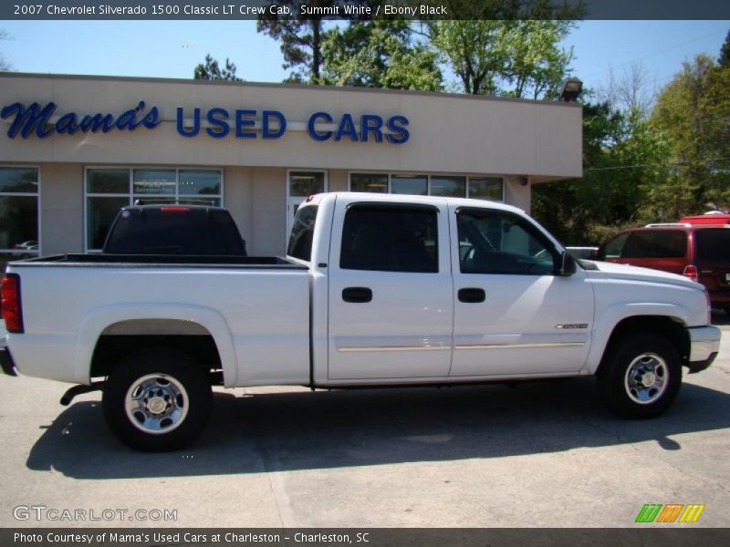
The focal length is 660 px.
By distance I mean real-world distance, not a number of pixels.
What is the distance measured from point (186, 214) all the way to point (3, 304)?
3.23 m

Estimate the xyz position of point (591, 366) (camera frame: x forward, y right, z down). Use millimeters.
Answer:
(5707, 1964, 810)

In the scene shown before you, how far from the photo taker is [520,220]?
5.71 metres

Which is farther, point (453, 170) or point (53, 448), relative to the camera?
point (453, 170)

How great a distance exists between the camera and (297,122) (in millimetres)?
15305

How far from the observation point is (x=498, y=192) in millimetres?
17547

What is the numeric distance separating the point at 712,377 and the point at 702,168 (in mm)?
35674

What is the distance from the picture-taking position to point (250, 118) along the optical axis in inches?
592

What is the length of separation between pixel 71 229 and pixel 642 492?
14.1 m

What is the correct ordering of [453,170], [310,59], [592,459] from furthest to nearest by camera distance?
1. [310,59]
2. [453,170]
3. [592,459]

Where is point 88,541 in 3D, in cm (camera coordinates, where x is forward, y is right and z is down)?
(365, -153, 149)

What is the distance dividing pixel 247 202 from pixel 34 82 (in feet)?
17.2

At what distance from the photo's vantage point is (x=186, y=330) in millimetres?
4867

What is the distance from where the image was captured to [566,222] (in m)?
36.7

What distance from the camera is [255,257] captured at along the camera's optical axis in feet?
20.8

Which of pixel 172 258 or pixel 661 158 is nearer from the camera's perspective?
pixel 172 258

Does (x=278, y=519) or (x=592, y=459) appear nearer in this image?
(x=278, y=519)

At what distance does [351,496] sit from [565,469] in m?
1.63

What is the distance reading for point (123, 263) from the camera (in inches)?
200

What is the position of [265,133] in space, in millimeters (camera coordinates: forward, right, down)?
(15055, -2283, -3200)

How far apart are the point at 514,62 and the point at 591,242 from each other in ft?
33.7

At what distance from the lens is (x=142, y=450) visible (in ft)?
16.3

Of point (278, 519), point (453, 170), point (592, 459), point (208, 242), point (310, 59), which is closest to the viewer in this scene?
point (278, 519)
